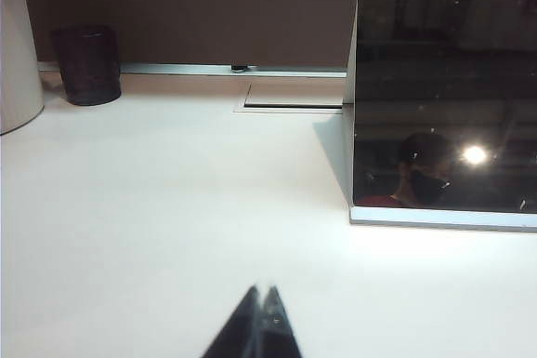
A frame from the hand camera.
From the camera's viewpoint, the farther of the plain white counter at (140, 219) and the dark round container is the dark round container.
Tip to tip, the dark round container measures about 0.114 m.
